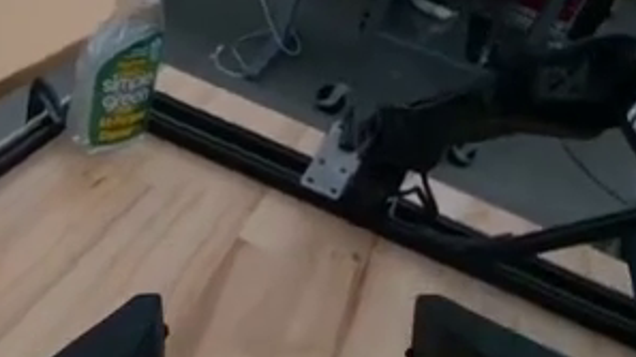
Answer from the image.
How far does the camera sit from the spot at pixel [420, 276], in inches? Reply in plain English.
From the lens, the spot at pixel [420, 276] is about 32.2 in away.
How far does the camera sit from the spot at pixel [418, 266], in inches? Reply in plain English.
From the lens, the spot at pixel [418, 266] is about 32.8 in away.
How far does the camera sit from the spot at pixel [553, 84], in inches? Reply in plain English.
From the lens, the spot at pixel [553, 84] is about 19.6 in away.
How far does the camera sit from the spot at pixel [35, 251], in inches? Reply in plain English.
From the lens, the spot at pixel [35, 251] is about 24.9 in away.
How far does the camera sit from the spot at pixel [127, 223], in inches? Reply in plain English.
From the lens, the spot at pixel [127, 223] is about 28.0 in away.
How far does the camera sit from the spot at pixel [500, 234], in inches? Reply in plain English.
From the lens, the spot at pixel [500, 234] is about 36.7 in away.
